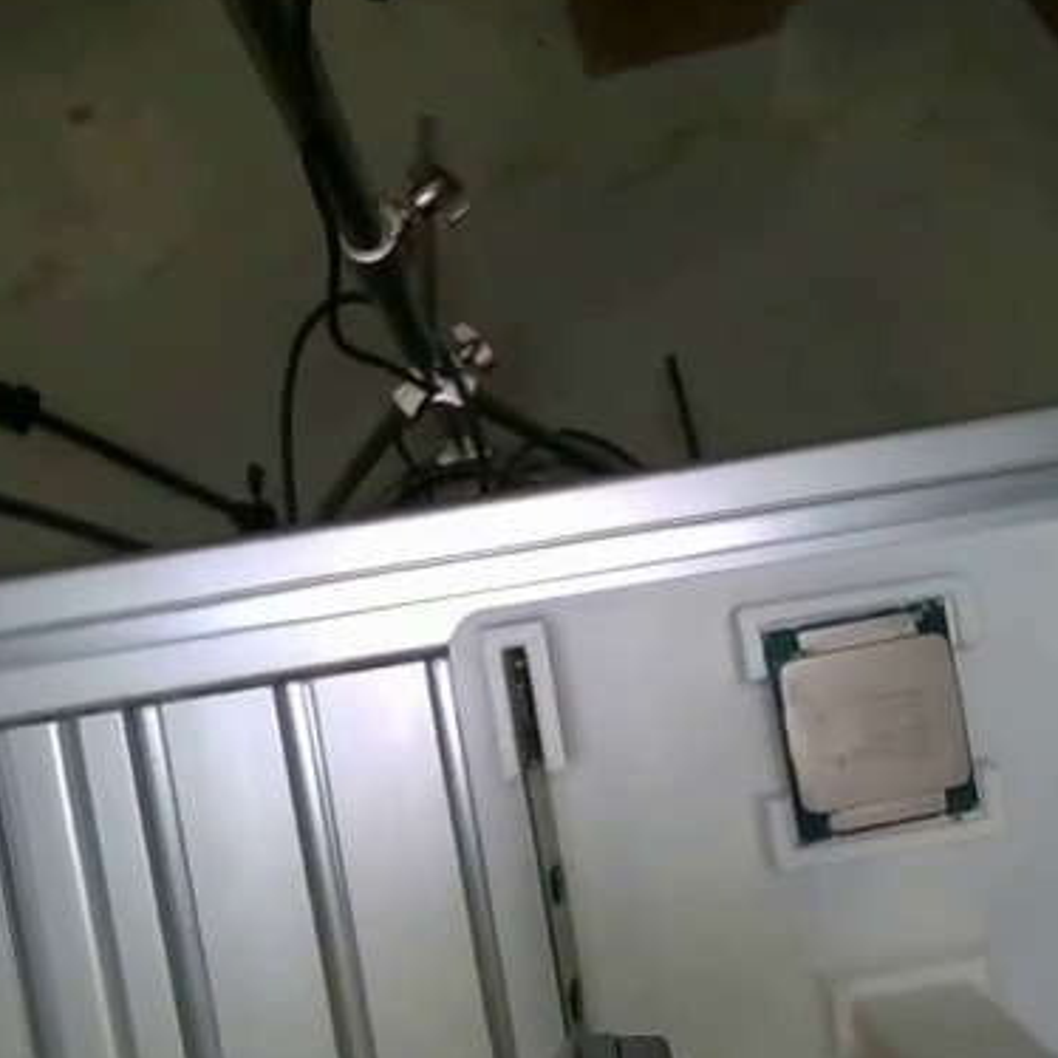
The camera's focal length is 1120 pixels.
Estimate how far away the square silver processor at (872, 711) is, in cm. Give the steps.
True span: about 4.8 cm
Edges: (857, 624), (891, 822)
Span in pixels = sqrt((891 - 857)^2 + (822 - 624)^2) = 201 px
Depth = focal length * true span / span in pixels = 1120 * 4.8 / 201 = 26.7 cm
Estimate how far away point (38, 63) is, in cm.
113.3
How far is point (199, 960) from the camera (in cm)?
28.4
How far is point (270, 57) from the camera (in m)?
0.28
